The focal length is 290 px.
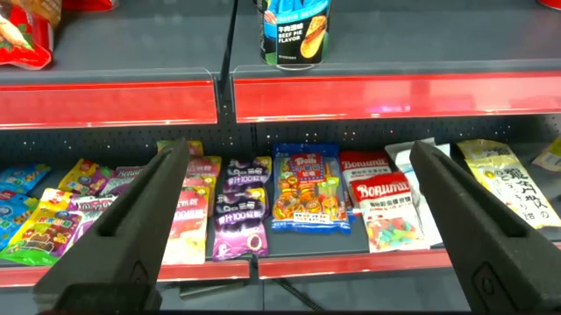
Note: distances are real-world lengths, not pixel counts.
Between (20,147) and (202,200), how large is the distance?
494mm

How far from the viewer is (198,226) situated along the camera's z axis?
584mm

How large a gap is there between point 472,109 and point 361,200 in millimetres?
362

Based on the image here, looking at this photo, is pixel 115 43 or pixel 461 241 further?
pixel 115 43

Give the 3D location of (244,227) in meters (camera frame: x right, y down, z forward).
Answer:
(-0.067, 0.130, 0.587)

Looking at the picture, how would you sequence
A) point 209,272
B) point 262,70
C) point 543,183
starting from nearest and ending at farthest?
1. point 262,70
2. point 209,272
3. point 543,183

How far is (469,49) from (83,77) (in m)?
0.372

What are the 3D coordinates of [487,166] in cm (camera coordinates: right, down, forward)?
(50.1, 0.5, 68.0)

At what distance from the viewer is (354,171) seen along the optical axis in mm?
684

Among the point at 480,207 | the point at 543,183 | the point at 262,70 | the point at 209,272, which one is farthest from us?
the point at 543,183

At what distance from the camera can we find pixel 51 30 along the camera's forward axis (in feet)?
1.008

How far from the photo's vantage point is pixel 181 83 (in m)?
0.261

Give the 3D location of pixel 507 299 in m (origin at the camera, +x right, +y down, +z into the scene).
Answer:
(0.060, 0.035, 0.075)

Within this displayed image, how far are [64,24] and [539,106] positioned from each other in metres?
0.525

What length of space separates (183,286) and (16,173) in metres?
0.524

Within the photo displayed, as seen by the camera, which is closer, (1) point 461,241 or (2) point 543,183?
(1) point 461,241

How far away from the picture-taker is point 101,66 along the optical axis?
0.269 meters

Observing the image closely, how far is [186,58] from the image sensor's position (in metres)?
0.279

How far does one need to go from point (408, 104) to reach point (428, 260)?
0.433 m

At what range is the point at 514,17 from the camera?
1.136ft

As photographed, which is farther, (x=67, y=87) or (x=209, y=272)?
(x=209, y=272)

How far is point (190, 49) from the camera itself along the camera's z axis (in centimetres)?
29.2

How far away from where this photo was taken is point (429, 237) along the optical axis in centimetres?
58.6
